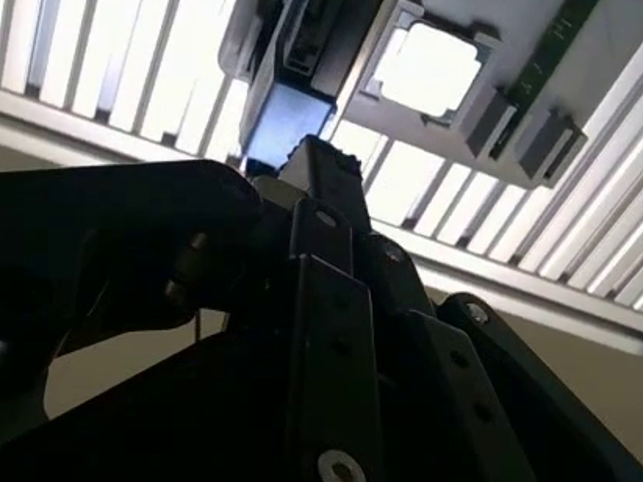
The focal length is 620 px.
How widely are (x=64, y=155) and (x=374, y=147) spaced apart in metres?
0.184

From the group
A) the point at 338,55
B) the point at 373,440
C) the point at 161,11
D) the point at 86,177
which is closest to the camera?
the point at 373,440

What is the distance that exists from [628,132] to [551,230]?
7.6 cm

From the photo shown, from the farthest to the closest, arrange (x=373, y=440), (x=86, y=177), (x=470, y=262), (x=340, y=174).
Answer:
1. (x=470, y=262)
2. (x=340, y=174)
3. (x=86, y=177)
4. (x=373, y=440)

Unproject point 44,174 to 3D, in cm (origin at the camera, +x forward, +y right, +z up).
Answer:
(9.2, -4.2, 1.0)

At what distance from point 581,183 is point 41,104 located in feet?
1.060

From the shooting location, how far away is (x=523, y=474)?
0.079 meters

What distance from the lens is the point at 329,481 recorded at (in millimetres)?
66

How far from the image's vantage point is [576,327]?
0.449m

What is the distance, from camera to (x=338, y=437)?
72mm

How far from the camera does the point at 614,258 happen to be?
0.416 m

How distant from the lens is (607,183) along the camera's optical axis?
383mm

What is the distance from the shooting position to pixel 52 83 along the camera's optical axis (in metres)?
0.334

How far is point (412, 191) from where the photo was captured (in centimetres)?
38.1

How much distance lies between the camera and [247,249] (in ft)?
0.364

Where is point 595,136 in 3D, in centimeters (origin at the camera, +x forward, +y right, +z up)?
(36.3, 15.9, 6.1)

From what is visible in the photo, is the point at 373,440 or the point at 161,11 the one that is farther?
the point at 161,11

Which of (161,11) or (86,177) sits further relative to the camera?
(161,11)

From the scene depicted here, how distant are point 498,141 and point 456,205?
2.65 inches

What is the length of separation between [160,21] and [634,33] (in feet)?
0.811

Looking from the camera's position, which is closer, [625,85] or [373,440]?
[373,440]

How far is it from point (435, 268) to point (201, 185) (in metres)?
0.329

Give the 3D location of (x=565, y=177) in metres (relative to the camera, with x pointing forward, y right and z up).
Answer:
(0.378, 0.147, 0.039)
